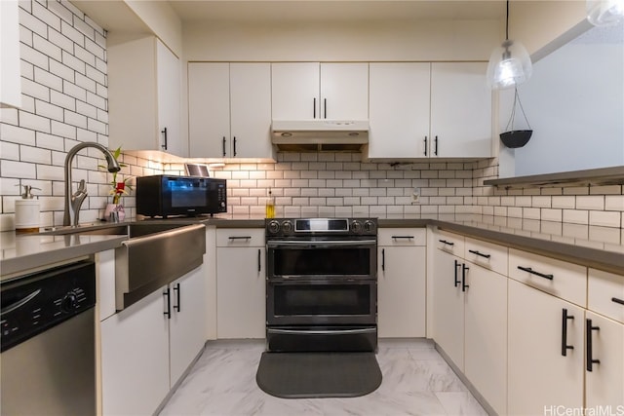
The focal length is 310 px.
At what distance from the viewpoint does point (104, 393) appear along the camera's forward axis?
1.08m

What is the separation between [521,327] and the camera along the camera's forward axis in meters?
1.28

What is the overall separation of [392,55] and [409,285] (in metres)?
1.80

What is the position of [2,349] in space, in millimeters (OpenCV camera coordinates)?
(-707, 323, 708)

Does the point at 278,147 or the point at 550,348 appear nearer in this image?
the point at 550,348

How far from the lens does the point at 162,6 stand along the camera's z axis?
2.12 meters

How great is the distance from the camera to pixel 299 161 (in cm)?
278

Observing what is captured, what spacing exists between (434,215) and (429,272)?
67 centimetres

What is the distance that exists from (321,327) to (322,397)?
1.63 feet

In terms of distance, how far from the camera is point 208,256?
7.32 feet

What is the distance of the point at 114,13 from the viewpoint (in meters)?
1.81

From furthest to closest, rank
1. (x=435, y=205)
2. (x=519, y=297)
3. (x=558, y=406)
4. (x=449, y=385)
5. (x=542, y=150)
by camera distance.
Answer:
1. (x=435, y=205)
2. (x=542, y=150)
3. (x=449, y=385)
4. (x=519, y=297)
5. (x=558, y=406)

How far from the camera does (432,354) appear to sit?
2.19 metres

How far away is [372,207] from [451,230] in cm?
92

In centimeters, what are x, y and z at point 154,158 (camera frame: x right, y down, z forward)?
(-126, -40, 248)

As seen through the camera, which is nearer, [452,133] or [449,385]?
[449,385]

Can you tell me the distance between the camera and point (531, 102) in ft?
7.72

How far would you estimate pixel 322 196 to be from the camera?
2.79 metres

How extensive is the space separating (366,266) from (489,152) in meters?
1.39

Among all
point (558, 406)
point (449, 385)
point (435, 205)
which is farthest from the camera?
point (435, 205)

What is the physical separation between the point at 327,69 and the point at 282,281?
5.48 ft

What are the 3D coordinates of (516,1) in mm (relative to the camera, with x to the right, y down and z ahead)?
(1435, -1453, 2178)

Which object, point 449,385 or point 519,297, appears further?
point 449,385
